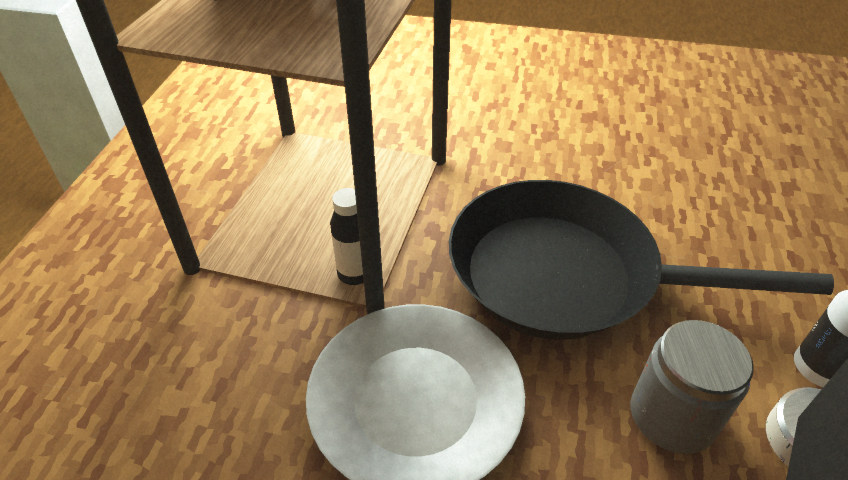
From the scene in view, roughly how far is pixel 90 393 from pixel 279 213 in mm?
301

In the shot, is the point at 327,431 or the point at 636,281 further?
the point at 636,281

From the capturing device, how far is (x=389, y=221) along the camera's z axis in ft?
2.670

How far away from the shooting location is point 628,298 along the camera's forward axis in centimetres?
72.2

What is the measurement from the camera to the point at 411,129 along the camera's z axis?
96.3 centimetres

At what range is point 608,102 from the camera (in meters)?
1.016

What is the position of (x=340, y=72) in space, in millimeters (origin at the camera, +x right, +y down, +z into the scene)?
(-68, -137, 522)

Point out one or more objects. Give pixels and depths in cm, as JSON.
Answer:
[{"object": "jar", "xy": [691, 386], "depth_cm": 53.1}, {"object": "pan", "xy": [577, 260], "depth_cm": 76.9}]

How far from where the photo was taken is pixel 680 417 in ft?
1.829

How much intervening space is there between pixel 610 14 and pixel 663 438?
255.5cm

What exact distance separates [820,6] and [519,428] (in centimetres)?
305.9

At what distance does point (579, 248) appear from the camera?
0.783m

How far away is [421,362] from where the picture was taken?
667 mm

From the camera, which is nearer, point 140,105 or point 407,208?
point 140,105

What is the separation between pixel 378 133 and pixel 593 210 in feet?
1.129

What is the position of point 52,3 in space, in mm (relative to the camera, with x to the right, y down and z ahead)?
(-809, -515, 1386)

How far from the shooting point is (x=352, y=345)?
66.9cm

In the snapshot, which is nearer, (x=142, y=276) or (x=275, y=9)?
(x=275, y=9)
